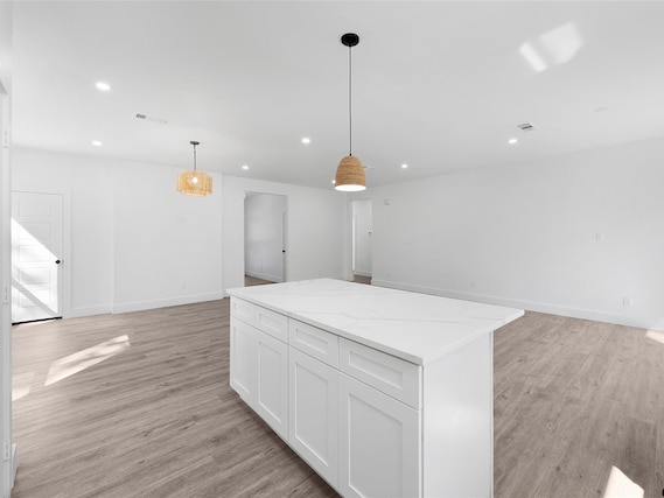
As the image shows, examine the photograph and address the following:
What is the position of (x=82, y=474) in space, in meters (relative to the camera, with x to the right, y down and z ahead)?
(-1.41, 1.28, 1.78)

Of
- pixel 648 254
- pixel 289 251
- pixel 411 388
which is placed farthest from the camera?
pixel 289 251

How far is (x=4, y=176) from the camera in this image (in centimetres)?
158

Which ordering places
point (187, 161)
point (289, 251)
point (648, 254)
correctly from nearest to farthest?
point (648, 254) < point (187, 161) < point (289, 251)

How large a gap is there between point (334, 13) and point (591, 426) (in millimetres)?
3315

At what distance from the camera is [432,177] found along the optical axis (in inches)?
268

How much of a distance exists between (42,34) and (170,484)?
10.0ft

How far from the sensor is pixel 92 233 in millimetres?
5406

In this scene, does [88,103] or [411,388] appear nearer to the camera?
[411,388]

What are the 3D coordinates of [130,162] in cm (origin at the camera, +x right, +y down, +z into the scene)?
(-363, -157, 561)

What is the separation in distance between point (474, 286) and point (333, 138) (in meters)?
4.26

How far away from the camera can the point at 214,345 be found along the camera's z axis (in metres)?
3.76

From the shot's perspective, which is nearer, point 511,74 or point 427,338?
point 427,338

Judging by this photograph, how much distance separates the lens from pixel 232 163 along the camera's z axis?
5.81m

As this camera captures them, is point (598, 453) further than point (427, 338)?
Yes

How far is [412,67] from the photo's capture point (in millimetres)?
2450

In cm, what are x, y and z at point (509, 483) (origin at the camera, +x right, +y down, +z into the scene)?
(98, 129, 160)

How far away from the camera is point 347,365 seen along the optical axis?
1389 millimetres

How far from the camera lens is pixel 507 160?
17.3 ft

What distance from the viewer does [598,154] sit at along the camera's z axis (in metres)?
4.49

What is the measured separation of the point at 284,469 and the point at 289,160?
15.6ft

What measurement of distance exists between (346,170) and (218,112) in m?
2.03

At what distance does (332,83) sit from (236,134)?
6.31 ft
